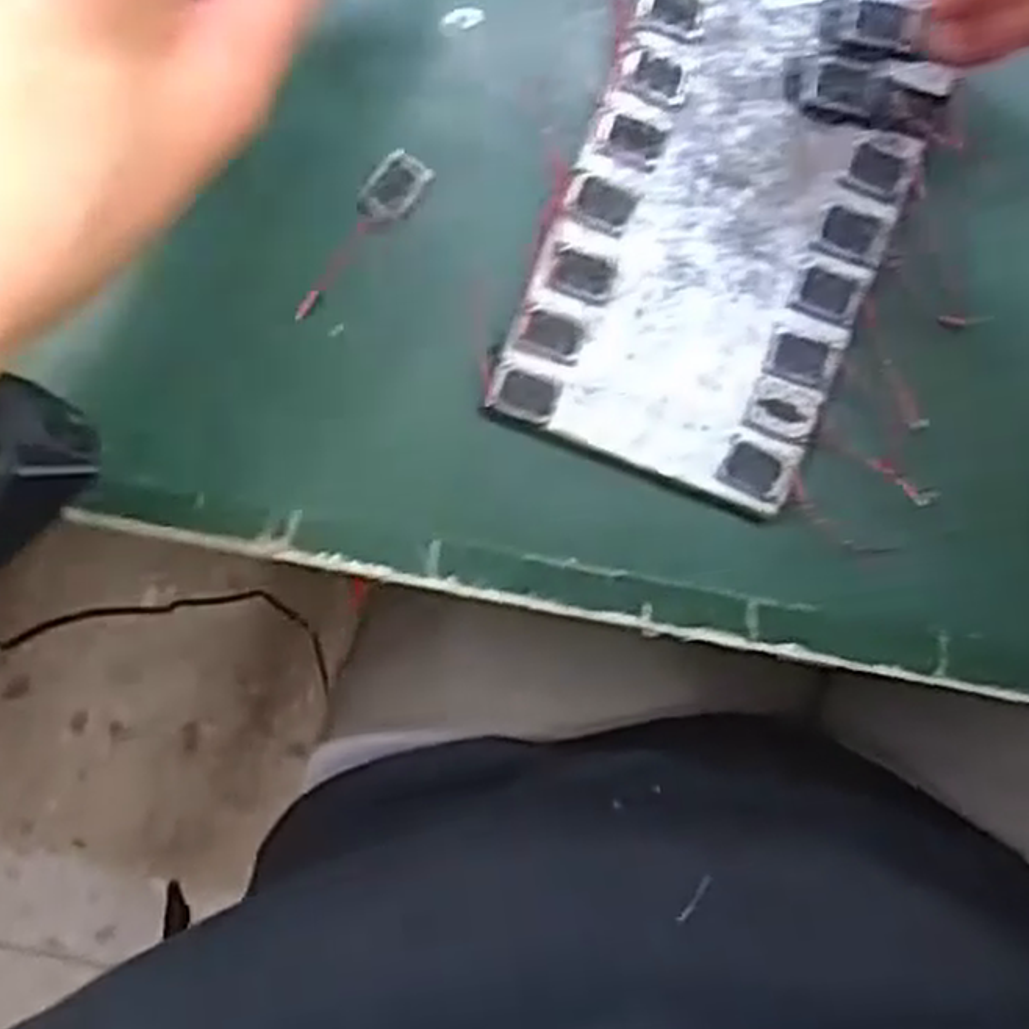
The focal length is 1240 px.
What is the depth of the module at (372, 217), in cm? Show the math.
Endpoints: (413, 155), (302, 322)
Actual span ≈ 5.3 cm
Span in the image = sqrt((413 - 302)^2 + (322 - 155)^2) = 201 px
Distance = focal length * actual span / span in the image = 1240 * 5.3 / 201 = 32.7 cm
